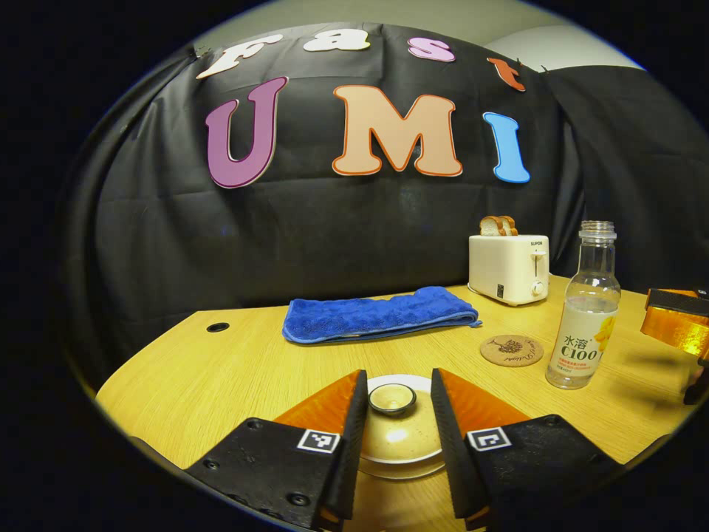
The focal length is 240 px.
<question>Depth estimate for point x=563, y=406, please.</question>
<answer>Seen from the camera, point x=563, y=406 lies at a depth of 111 mm.</answer>
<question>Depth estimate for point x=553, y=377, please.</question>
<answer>Seen from the camera, point x=553, y=377 lies at a depth of 148 mm.</answer>
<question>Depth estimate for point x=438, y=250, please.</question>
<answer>Seen from the camera, point x=438, y=250 lies at a depth of 578 mm.</answer>
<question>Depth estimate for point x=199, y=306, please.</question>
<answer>Seen from the camera, point x=199, y=306 lies at a depth of 540 mm.</answer>
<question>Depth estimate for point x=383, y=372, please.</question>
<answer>Seen from the camera, point x=383, y=372 lies at a depth of 249 mm.</answer>
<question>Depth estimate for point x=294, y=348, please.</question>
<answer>Seen from the camera, point x=294, y=348 lies at a depth of 332 mm.</answer>
